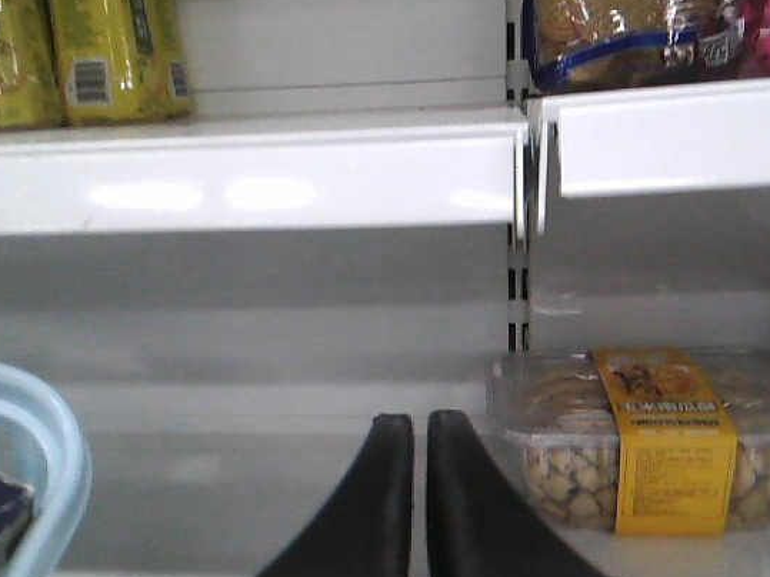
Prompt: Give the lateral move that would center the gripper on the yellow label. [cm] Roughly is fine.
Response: 15cm to the right.

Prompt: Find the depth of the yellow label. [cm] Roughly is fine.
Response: 45cm.

